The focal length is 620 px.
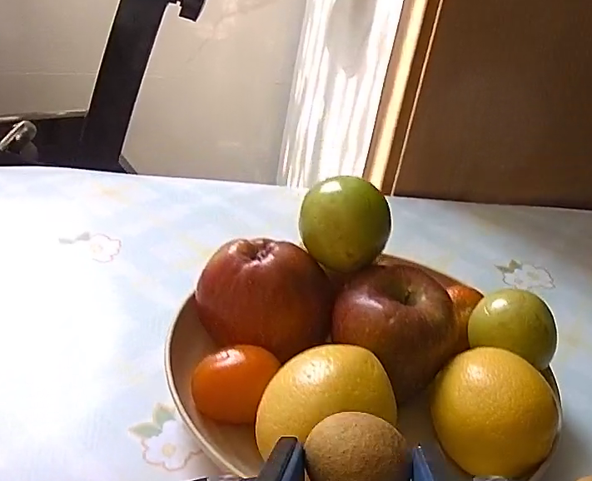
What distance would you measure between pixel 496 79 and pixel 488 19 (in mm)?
56

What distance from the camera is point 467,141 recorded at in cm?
54.4

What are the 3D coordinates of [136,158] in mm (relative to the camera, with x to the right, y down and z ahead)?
(-299, -157, 1143)

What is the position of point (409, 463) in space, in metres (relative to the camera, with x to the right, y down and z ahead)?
(0.027, 0.054, 0.142)

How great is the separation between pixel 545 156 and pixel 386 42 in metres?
0.19

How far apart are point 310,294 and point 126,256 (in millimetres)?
148

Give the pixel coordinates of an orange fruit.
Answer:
(463, 303)

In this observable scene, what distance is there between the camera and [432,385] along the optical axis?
0.28 meters

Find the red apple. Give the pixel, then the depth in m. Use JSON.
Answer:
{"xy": [395, 322], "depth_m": 0.274}

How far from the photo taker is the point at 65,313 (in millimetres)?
332

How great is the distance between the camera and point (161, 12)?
73.9 cm

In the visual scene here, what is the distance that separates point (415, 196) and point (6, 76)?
811mm

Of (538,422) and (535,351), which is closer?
(538,422)

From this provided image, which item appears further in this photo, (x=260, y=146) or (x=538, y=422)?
(x=260, y=146)

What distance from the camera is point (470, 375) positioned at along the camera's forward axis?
0.856 feet

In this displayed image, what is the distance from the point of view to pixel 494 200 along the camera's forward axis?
1.919 feet

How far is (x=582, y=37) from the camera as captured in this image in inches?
19.54

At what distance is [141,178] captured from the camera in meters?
0.48
